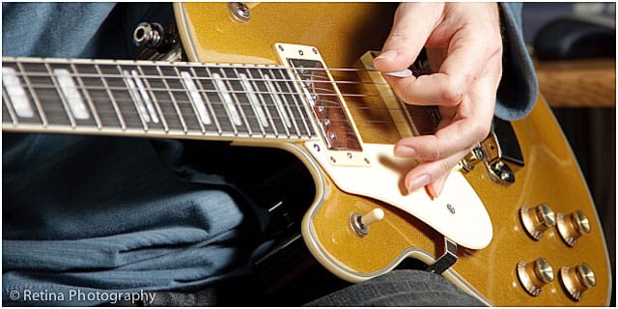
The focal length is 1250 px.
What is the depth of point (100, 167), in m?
0.81
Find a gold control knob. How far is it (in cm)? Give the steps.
Position in the image: (535, 275)
Edges: (521, 285), (548, 263)
Apparent span = √((548 − 521)² + (285 − 263)²) = 35 px
Real span ≈ 2.4 cm
Depth = focal length × real span ÷ apparent span = 1250 × 2.4 ÷ 35 = 85.7 cm
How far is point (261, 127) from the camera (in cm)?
72.8
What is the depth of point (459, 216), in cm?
81.9
